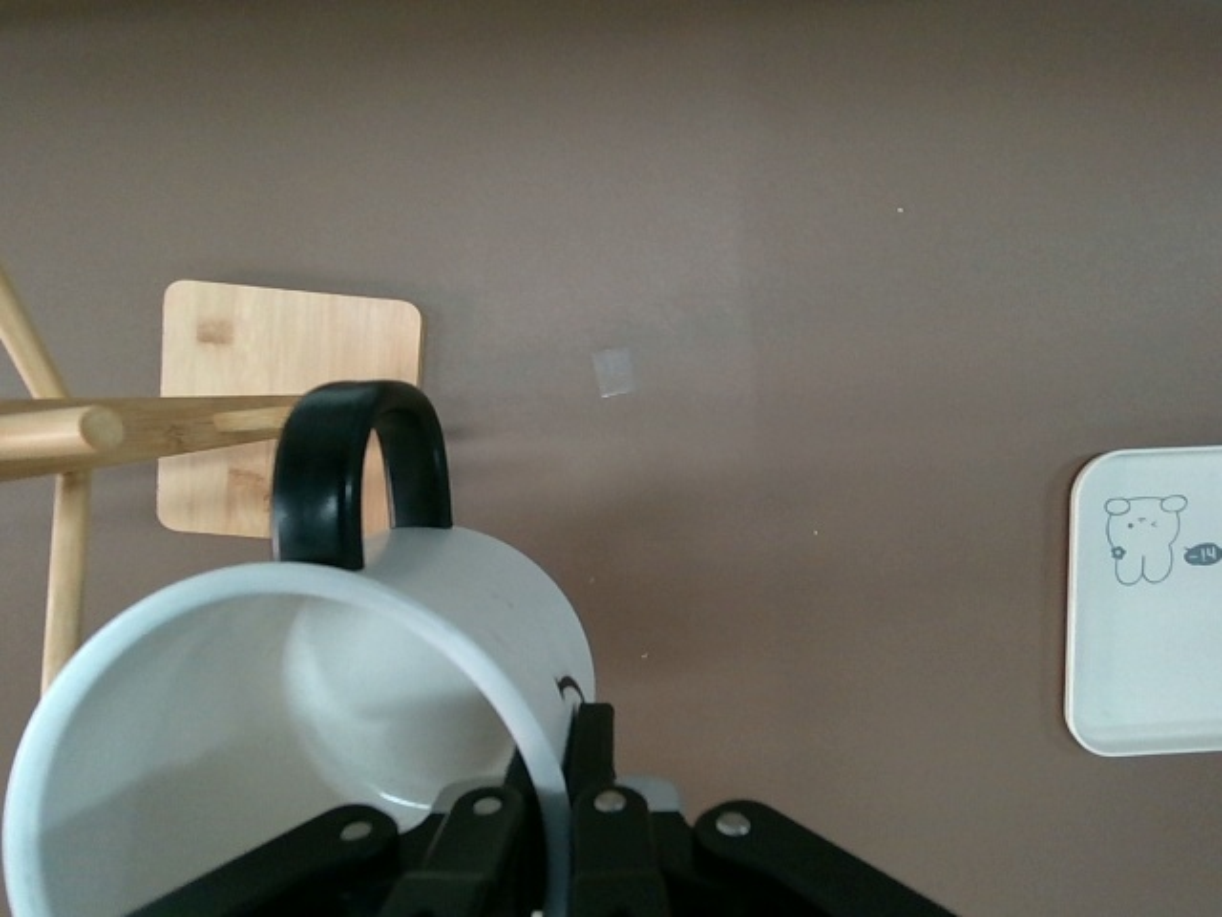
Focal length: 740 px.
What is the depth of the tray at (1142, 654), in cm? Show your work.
True span ≈ 22.0 cm
Edge pixels: (1143, 449), (1143, 753)
Span in the image = 753 − 449 = 304 px
Distance from the camera = focal length × true span / span in the image = 740 × 22.0 / 304 = 53.6 cm
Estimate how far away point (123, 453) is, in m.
0.28
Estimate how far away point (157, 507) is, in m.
0.48
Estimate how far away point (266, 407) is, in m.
0.35
